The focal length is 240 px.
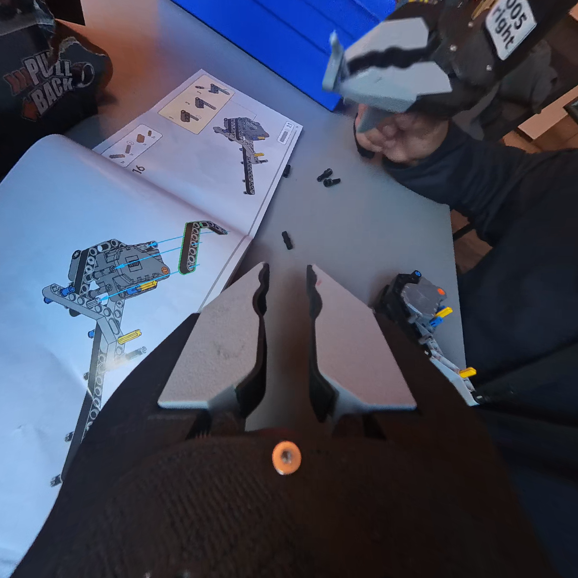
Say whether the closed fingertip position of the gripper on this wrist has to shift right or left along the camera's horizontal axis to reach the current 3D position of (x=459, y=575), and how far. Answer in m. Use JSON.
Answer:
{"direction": "right", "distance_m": 0.026}

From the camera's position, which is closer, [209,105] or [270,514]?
[270,514]

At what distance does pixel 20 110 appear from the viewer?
13.9 cm

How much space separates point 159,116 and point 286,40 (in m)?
0.211

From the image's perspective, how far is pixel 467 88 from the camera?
7.93 inches

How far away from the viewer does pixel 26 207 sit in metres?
0.126

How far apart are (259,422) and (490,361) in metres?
0.247

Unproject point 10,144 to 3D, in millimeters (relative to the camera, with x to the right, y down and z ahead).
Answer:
(-162, -84, 141)

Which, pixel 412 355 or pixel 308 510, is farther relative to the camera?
pixel 412 355

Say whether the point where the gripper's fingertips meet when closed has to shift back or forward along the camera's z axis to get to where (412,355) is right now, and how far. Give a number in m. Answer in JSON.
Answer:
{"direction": "back", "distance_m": 0.075}

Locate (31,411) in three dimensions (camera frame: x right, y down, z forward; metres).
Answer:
(-0.114, 0.054, 0.107)

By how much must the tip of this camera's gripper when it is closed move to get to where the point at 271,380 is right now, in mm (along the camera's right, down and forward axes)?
(-11, 73, 2)

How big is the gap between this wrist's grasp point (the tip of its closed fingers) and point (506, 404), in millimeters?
248

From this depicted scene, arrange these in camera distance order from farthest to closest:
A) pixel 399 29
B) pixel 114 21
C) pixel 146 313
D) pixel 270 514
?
pixel 114 21 → pixel 399 29 → pixel 146 313 → pixel 270 514

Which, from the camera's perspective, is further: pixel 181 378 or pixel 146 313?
pixel 146 313

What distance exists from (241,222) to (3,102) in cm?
13.9

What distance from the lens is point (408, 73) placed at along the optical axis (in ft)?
0.595

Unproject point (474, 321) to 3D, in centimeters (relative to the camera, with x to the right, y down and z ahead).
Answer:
(20.8, 3.6, 27.2)

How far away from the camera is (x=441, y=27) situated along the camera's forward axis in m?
0.195

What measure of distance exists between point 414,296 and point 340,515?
18.0cm

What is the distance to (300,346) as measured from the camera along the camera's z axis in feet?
0.567

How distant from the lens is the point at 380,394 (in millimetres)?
66

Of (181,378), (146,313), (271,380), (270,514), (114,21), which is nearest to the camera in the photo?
(270,514)

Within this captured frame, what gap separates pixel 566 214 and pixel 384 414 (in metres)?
0.340

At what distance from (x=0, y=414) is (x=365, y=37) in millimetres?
306

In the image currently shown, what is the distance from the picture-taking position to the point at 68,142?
14.3 centimetres

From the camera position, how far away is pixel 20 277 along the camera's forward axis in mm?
121
